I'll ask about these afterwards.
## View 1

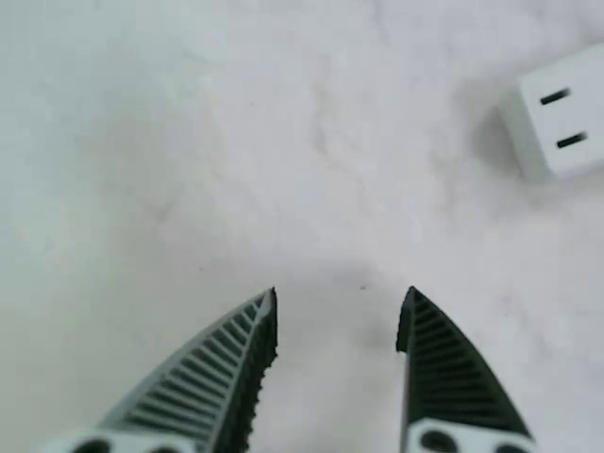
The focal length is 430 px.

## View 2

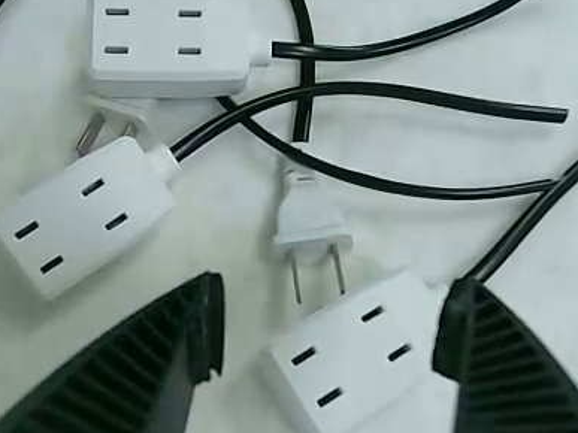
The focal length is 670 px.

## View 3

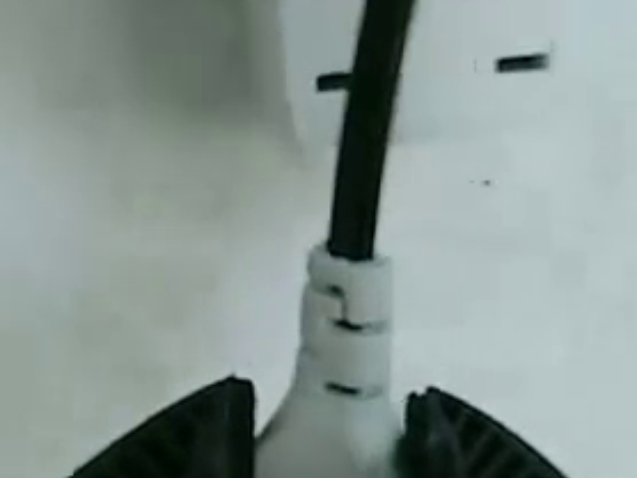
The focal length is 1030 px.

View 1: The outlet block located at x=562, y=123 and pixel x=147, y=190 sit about 5.5 inches from each other.
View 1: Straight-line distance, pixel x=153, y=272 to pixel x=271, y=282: 1.9 inches.
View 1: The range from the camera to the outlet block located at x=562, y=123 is 4.5 inches.
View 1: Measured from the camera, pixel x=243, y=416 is 3.6 inches away.
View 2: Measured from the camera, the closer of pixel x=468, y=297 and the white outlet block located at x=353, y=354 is pixel x=468, y=297.
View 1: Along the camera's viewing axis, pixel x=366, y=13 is 5.6 inches out.
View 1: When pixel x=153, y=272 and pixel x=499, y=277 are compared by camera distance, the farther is pixel x=153, y=272.
